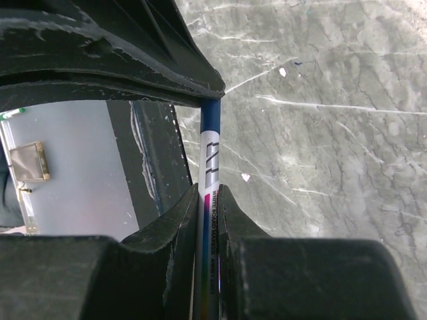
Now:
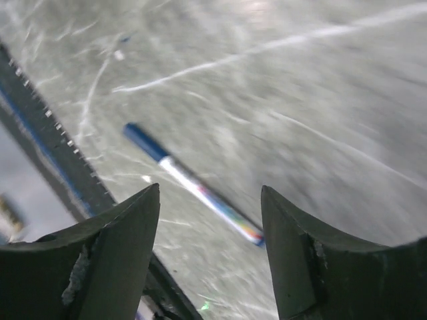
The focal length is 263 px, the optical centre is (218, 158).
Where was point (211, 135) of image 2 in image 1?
[341, 161]
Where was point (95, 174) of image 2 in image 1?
[185, 156]
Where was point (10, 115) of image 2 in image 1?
hidden
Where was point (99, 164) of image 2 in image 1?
[196, 149]
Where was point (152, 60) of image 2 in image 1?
[315, 87]
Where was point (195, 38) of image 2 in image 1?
[369, 86]
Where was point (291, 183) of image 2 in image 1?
[398, 221]
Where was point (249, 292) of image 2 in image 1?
hidden
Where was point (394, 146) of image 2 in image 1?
out of view
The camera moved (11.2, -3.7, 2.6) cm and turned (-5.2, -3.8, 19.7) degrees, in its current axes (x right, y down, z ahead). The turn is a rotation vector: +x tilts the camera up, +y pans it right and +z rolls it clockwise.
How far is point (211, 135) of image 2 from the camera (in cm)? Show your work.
In image 1: (341, 161)
Lens distortion: small
Corrected for the turn = (341, 161) rotated by (5.2, 3.8, -19.7) degrees = (353, 91)
Disparity in x = 353 - 211 = 142 px
Pixels from centre = 353 - 218 = 135 px
Depth = (focal length × move right - pixels from centre × move ahead) / disparity = (263 × 11.2 - 135 × 2.6) / 142 = (2945.6 - 351) / 142 = 2594.6 / 142 = 18.3 cm
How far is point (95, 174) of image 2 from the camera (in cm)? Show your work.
In image 1: (185, 156)
Lens distortion: small
Corrected for the turn = (185, 156) rotated by (5.2, 3.8, -19.7) degrees = (199, 141)
Disparity in x = 199 - 95 = 104 px
Pixels from centre = 199 - 218 = -19 px
Depth = (focal length × move right - pixels from centre × move ahead) / disparity = (263 × 11.2 - (-19) × 2.6) / 104 = (2945.6 - (-49.4)) / 104 = 2995 / 104 = 28.8 cm
